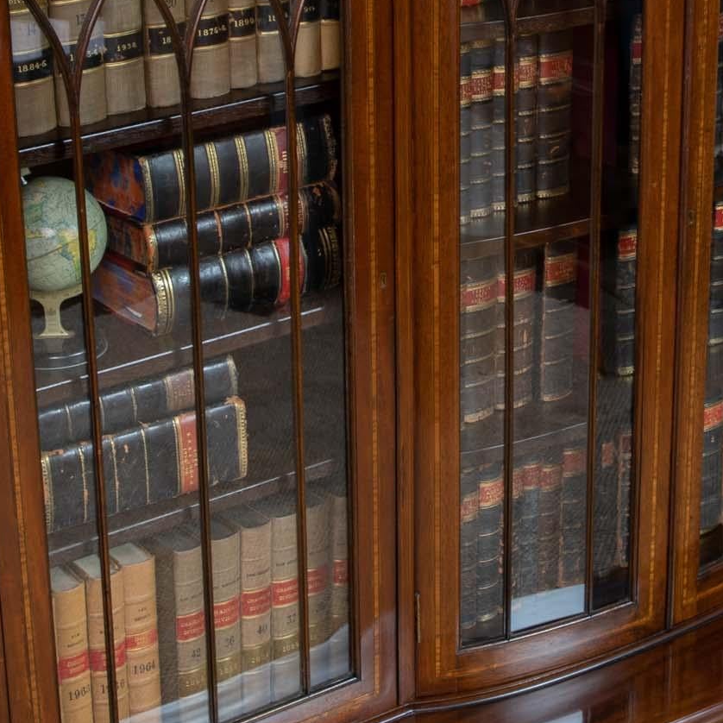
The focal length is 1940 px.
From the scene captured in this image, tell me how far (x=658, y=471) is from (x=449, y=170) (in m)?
0.49

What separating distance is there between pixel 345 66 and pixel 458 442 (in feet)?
1.48

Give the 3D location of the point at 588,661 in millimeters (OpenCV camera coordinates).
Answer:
(266, 350, 2281)

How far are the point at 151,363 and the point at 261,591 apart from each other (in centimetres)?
31

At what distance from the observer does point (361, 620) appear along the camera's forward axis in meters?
2.15

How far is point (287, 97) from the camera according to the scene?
1894mm

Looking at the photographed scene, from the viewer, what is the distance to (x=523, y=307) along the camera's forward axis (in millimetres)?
2111

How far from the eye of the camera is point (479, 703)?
2.24 m

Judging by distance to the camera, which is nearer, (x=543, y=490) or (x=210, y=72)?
(x=210, y=72)

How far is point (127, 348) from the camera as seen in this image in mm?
1924

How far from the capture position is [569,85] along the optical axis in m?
2.03

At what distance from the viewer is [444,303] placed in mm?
2048

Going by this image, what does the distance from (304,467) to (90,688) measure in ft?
1.02

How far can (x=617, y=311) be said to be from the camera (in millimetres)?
2166

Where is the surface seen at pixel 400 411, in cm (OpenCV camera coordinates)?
(4, 5, 208)

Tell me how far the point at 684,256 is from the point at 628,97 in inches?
8.5

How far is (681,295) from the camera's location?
2.19m

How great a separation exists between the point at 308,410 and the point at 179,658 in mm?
295

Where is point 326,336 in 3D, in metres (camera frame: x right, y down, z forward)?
(-0.04, -0.03, 2.03)
